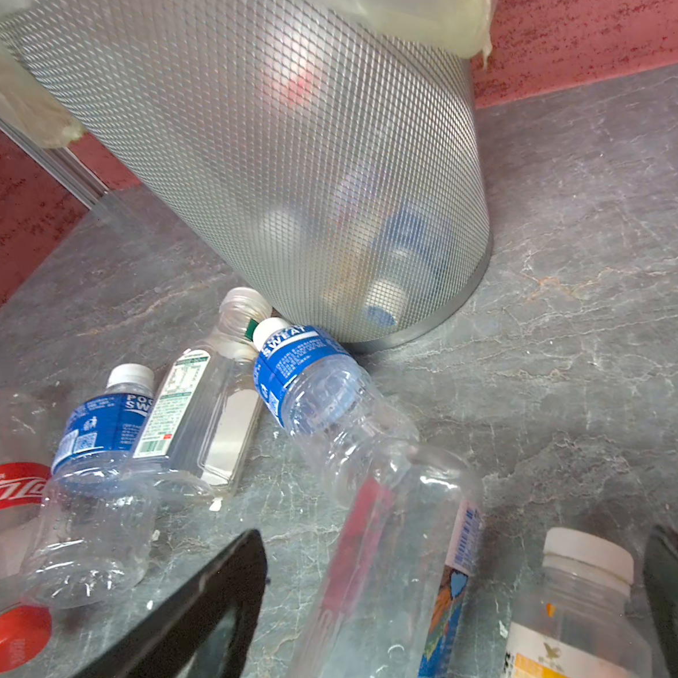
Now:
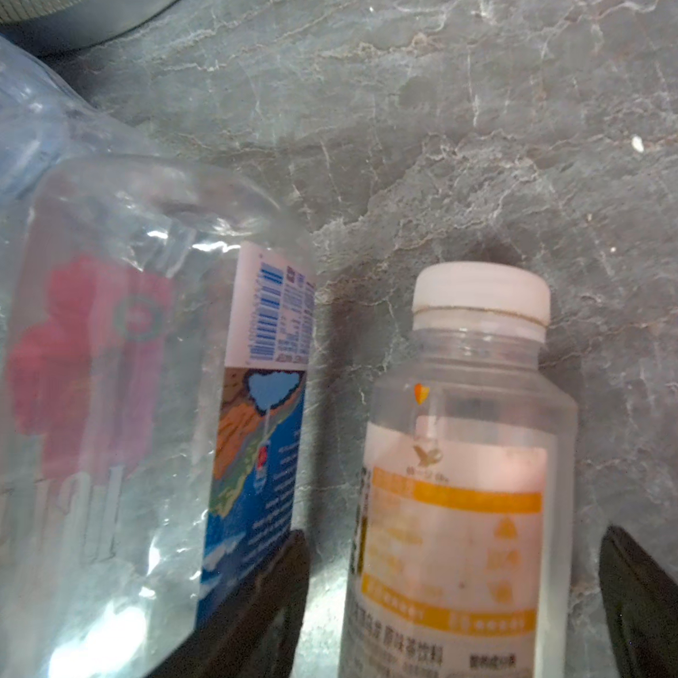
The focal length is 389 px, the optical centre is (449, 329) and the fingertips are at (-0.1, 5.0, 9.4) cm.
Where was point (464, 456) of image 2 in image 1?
[574, 657]
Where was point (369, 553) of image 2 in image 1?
out of view
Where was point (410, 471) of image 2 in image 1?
[540, 659]
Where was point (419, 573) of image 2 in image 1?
out of view
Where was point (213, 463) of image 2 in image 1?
[430, 622]
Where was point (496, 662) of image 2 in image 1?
out of view
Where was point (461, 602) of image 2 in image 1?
out of view
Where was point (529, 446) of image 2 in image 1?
[615, 663]
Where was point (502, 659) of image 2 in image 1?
out of view
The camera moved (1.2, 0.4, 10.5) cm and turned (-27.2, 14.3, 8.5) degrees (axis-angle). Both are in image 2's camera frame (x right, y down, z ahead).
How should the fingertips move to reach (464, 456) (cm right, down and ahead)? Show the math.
Same point in image 1: (574, 657)
Lens distortion: small, but non-square pixels can throw off triangulation
Estimated depth ~ 8.4 cm
Right of the camera ~ 0.3 cm
Down from the camera ~ 2.6 cm
Offset = (right, down, depth) - fingertips = (0.3, 2.6, 8.4) - (-0.1, 5.0, 9.4) = (0.4, -2.4, -1.0) cm
If I closed now, would that point be between the fingertips? no
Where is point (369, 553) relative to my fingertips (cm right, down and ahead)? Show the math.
Same point in image 1: out of view, so can't triangulate
Estimated depth ~ 8.9 cm
Right of the camera ~ -1.8 cm
Down from the camera ~ 4.8 cm
Offset = (right, down, depth) - fingertips = (-1.8, 4.8, 8.9) - (-0.1, 5.0, 9.4) = (-1.7, -0.2, -0.5) cm
If I closed now, would that point be between the fingertips? yes
